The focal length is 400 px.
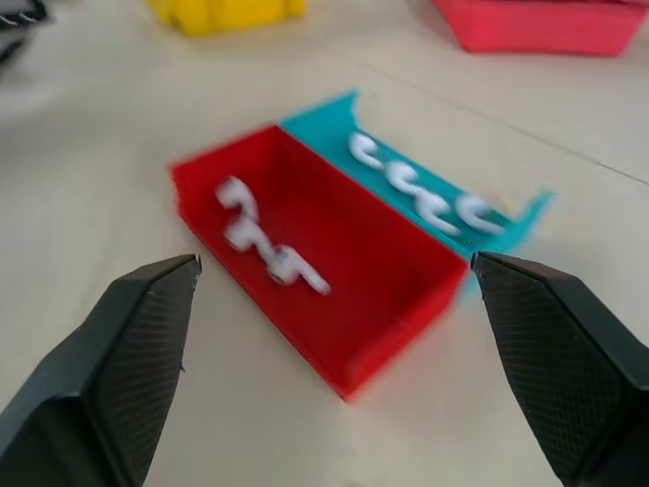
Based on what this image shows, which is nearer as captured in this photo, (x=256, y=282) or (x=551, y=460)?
(x=551, y=460)

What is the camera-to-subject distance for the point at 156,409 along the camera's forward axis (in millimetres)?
73

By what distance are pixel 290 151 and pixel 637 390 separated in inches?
8.57

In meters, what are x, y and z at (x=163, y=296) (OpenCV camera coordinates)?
(-0.030, 0.011, 0.078)

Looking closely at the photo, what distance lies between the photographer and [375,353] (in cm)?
16.4

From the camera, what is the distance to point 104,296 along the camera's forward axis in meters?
0.072

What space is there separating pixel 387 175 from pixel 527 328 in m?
0.199

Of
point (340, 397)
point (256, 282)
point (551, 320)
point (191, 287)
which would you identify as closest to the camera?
point (551, 320)

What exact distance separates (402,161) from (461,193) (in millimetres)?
47

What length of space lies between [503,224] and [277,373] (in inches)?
6.24

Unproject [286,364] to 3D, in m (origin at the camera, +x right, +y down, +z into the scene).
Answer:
(-0.014, 0.055, 0.179)

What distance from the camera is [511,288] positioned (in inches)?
3.34

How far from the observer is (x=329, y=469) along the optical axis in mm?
147

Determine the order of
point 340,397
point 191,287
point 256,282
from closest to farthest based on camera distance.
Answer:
1. point 191,287
2. point 340,397
3. point 256,282

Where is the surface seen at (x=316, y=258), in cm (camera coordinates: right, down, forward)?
(0.0, 0.9, 22.3)

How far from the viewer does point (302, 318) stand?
19.5 centimetres

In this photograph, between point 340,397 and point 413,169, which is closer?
point 340,397

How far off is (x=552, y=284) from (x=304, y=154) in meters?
0.185

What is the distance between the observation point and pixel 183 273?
9.1 cm

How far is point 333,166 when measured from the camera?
0.227 metres

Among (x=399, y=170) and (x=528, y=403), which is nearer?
(x=528, y=403)

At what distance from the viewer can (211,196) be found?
0.247 m

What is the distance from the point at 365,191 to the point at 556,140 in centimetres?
20.4
